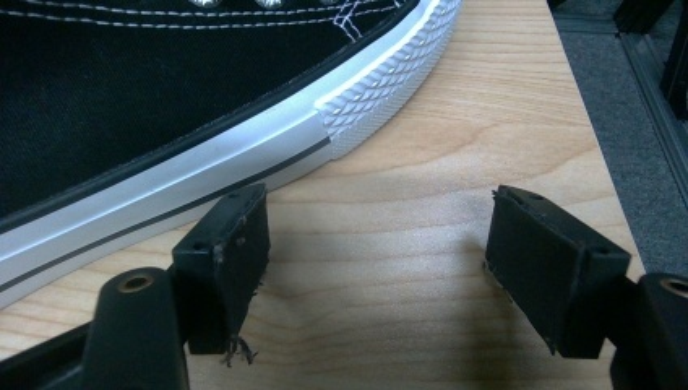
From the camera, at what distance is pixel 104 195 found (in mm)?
85

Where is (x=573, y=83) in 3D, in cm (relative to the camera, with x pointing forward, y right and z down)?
(14.0, 9.2, -4.4)

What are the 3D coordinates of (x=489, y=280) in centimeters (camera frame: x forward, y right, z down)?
(10.3, 4.3, 2.5)

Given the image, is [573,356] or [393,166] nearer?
[573,356]

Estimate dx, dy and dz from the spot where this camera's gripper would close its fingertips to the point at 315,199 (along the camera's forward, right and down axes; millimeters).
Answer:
(3, -18, -5)

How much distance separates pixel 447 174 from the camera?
0.393ft

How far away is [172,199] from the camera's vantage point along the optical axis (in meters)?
0.10

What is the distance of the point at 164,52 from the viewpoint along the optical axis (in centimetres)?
8.5

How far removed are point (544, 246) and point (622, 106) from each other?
3.477 feet

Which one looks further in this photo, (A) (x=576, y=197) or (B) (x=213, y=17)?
(A) (x=576, y=197)

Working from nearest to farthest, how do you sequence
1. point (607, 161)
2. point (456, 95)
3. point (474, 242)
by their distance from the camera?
point (474, 242) → point (456, 95) → point (607, 161)

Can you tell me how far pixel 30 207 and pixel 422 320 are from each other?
9.9cm

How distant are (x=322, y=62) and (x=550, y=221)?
7.3 centimetres

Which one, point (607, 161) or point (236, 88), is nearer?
point (236, 88)

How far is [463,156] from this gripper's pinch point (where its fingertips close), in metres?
0.04

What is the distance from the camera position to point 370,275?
104 mm

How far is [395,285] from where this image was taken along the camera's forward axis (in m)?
0.10

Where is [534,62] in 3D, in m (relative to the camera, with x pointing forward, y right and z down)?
(0.146, 0.080, -0.055)

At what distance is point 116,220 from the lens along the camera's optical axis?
91 mm

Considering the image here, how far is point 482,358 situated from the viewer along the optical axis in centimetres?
9.3

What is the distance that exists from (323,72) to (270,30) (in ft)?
0.06

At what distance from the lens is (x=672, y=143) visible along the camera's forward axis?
0.81 meters

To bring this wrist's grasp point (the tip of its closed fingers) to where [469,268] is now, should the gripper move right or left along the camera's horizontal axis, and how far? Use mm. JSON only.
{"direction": "right", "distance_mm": 29}

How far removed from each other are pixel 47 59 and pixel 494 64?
0.479 ft

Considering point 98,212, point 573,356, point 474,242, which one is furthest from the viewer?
point 474,242

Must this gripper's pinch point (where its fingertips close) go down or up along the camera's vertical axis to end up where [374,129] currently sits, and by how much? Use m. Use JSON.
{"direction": "up", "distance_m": 0.029}
